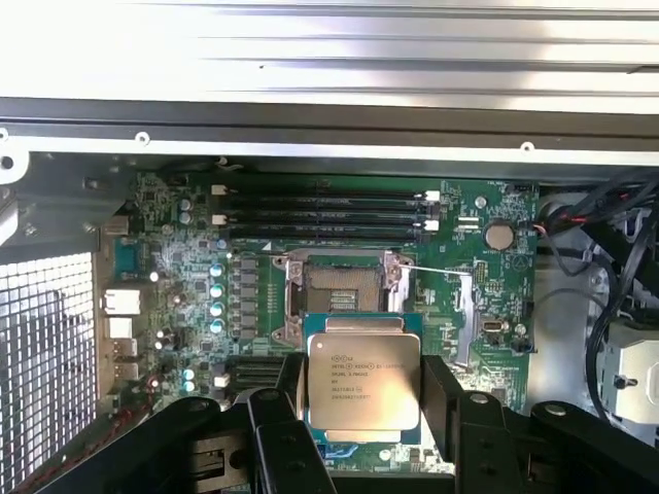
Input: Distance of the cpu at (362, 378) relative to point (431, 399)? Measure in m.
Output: 0.024
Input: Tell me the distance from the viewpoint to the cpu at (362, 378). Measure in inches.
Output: 5.5
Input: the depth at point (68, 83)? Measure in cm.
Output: 13.7
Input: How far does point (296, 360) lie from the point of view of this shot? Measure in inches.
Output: 5.5
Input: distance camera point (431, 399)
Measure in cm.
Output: 12.7
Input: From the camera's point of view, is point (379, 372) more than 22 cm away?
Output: nope
